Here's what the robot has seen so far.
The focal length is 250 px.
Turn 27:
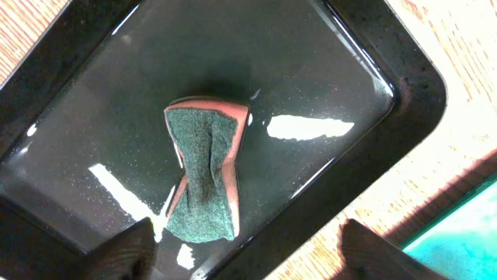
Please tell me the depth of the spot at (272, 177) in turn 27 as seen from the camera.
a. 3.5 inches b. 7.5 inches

b. 7.5 inches

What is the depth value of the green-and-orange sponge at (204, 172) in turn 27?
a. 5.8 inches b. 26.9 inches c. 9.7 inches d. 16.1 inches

a. 5.8 inches

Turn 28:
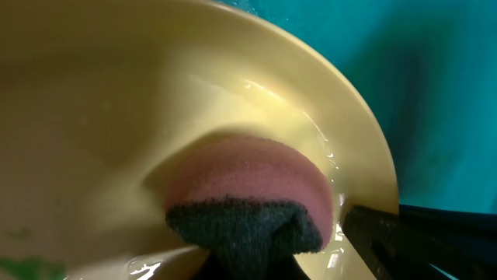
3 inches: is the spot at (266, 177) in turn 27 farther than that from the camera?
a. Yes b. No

a. Yes

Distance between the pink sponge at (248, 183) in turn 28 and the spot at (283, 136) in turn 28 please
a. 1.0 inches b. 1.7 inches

a. 1.0 inches

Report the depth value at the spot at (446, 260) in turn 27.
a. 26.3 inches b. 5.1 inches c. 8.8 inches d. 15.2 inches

c. 8.8 inches

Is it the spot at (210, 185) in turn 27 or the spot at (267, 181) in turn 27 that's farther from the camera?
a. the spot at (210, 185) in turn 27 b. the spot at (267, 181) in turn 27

b. the spot at (267, 181) in turn 27

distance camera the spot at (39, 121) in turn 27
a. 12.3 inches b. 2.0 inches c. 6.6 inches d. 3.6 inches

c. 6.6 inches

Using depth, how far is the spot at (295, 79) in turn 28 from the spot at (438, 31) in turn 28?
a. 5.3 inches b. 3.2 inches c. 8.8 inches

b. 3.2 inches

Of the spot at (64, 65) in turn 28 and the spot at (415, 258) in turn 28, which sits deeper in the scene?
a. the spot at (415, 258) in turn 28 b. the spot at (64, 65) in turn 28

a. the spot at (415, 258) in turn 28

